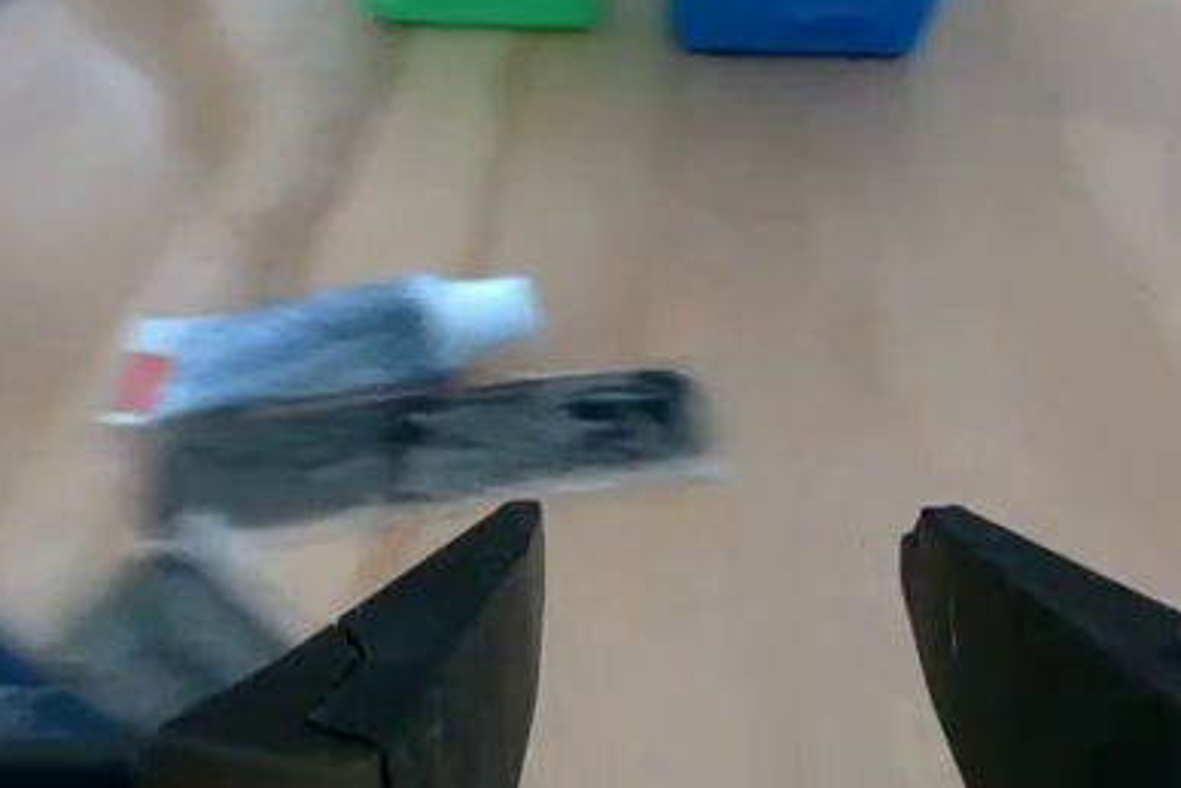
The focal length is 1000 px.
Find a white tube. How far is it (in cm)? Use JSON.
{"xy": [321, 342], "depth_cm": 22.8}
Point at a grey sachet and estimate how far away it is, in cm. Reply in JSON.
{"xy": [424, 433], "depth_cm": 22.8}
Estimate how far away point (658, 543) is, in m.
0.21
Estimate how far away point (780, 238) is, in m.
0.29
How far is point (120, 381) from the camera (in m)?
0.24
